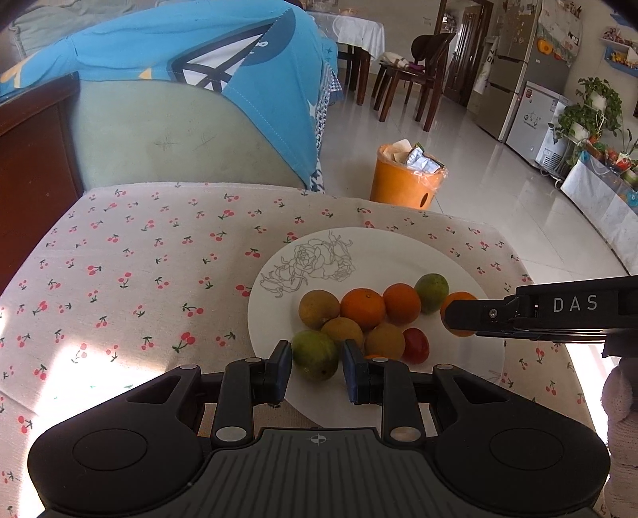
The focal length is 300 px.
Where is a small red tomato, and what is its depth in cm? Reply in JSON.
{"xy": [416, 344], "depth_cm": 19.7}
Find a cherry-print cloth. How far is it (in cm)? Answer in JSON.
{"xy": [140, 255], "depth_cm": 24.6}
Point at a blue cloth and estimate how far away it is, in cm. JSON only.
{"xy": [191, 43], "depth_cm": 20.9}
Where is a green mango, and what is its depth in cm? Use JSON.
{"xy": [314, 354], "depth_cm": 14.8}
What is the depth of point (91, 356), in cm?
16.7
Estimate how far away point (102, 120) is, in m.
0.254
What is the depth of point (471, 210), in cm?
113.8
